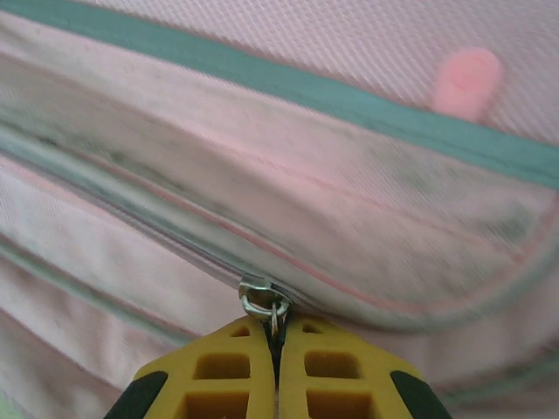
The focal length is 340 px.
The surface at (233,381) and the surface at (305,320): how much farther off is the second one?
1.0 in

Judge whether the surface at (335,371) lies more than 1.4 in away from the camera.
Yes

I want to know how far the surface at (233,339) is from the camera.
3.0 in

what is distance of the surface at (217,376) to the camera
2.9 in

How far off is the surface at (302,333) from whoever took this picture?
3.1 in

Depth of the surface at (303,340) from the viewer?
3.0 in

